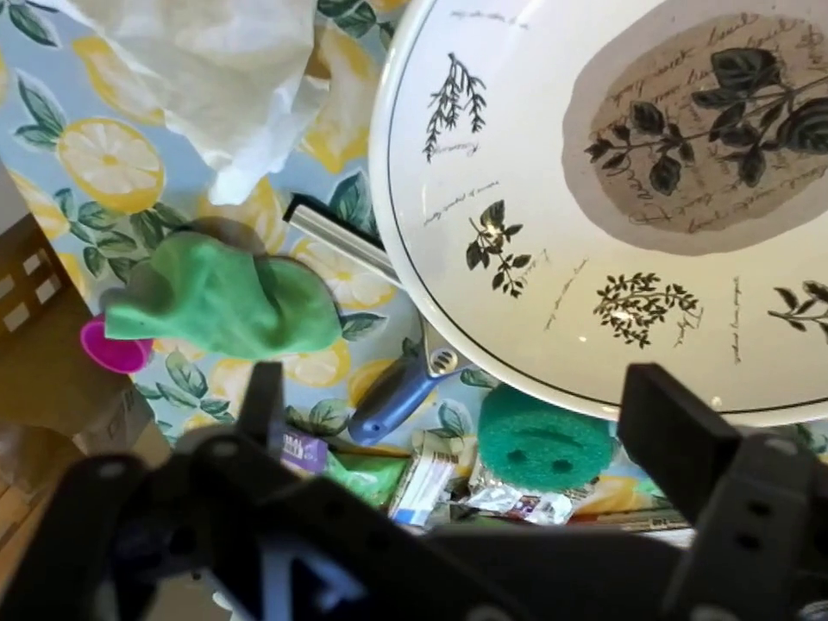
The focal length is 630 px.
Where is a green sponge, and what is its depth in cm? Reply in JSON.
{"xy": [542, 435], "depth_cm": 46.8}
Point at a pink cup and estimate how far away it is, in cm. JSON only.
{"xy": [116, 348], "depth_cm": 54.3}
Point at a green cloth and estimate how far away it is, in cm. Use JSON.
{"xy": [228, 297], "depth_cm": 46.7}
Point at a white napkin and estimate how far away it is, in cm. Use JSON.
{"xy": [207, 69], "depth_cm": 32.8}
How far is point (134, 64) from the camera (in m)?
0.326
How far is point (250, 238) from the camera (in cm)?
46.2
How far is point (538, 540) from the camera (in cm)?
9.4
